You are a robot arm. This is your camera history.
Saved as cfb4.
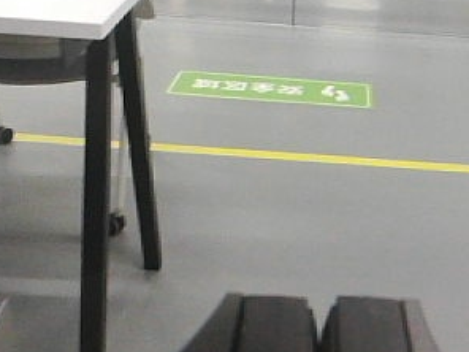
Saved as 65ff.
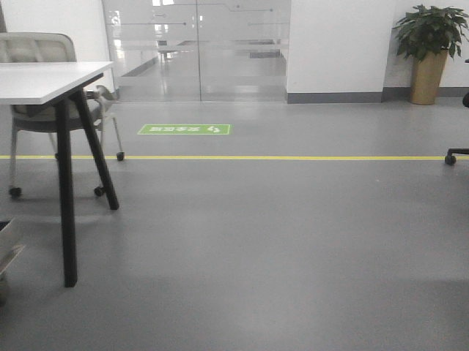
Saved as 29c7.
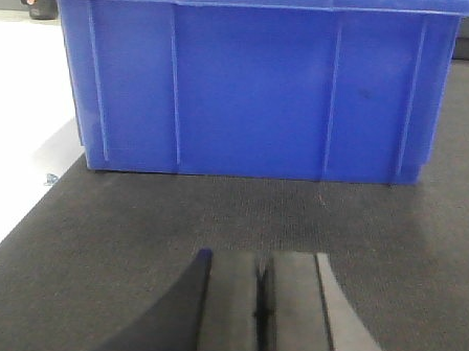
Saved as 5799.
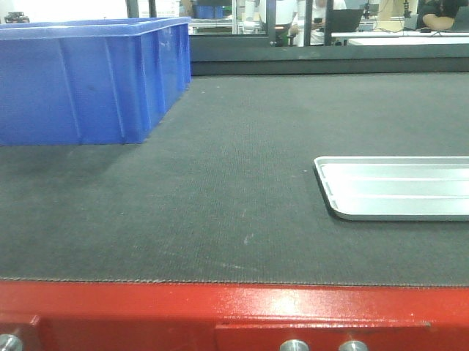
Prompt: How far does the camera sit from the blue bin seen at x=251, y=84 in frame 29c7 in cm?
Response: 44 cm

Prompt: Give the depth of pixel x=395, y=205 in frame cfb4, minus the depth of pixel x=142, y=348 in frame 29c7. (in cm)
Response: 206 cm

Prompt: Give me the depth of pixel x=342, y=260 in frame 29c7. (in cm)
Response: 37 cm

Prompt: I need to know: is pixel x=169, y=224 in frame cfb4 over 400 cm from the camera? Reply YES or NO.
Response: NO

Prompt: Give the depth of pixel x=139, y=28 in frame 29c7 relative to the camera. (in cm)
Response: 42 cm

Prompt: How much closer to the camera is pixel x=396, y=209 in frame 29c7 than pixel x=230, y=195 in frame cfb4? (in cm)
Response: 175 cm

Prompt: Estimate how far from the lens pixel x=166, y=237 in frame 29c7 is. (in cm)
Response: 39 cm

